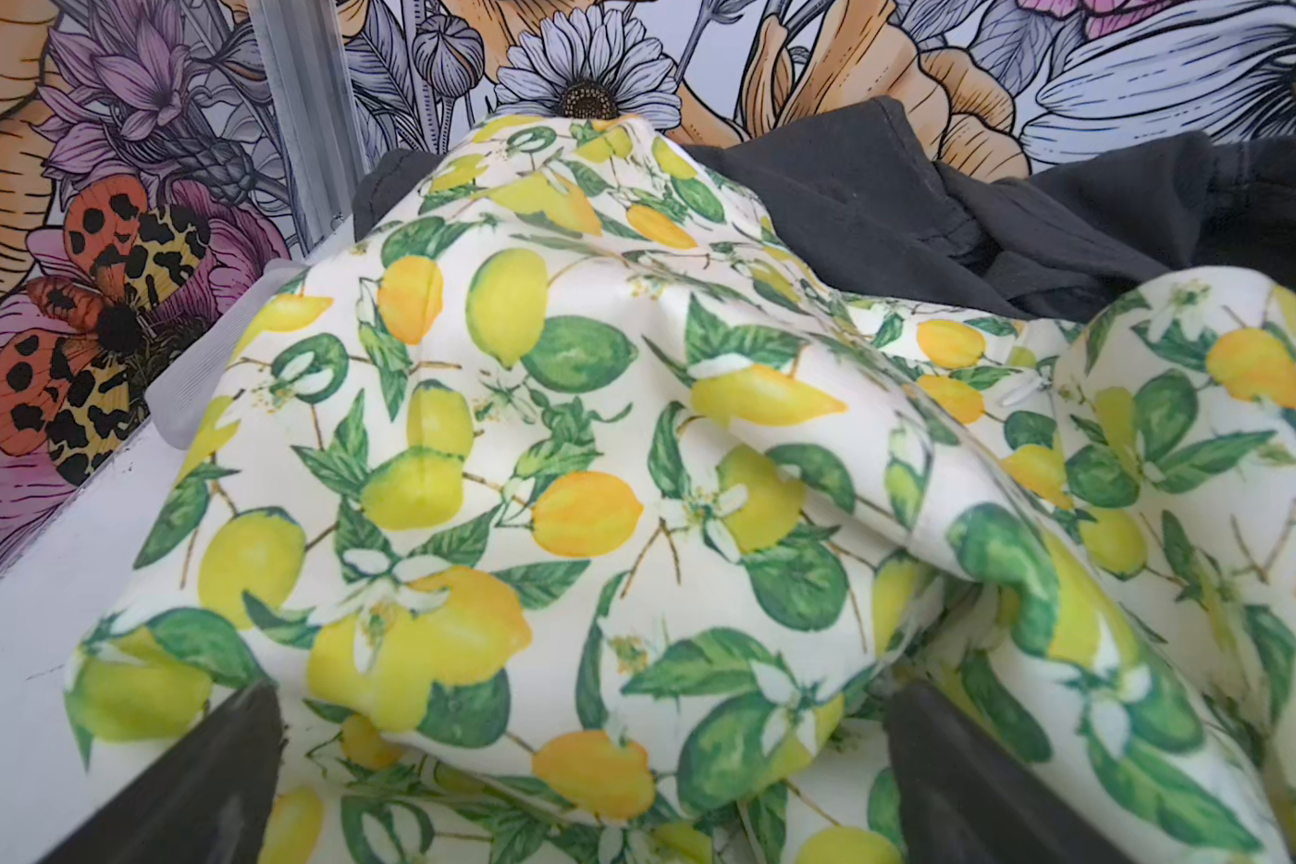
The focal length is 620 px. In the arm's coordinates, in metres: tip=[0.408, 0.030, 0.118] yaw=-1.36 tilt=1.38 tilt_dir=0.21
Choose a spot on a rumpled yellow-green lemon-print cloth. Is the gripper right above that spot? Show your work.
Rumpled yellow-green lemon-print cloth: pixel (586, 506)
Spot straight below the gripper: (581, 802)
Error right in the picture: about 0.001 m
Error up in the picture: about 0.042 m
Picture right, in the arm's axes = (cos(yaw), sin(yaw)) = (cos(-1.36), sin(-1.36)) = (0.209, -0.978)
Picture up, in the arm's axes = (-sin(yaw), cos(yaw)) = (0.978, 0.209)
Move = error right * picture right + error up * picture up = 0.001 * (0.209, -0.978) + 0.042 * (0.978, 0.209) = (0.041, 0.008) m
Target = tip + move = (0.408, 0.030) + (0.041, 0.008) = (0.449, 0.038) m
Distance to move = sqrt(0.041^2 + 0.008^2) = 0.042 m
Lined up (within 0.02 m)? 0.042 >= 0.02, so no
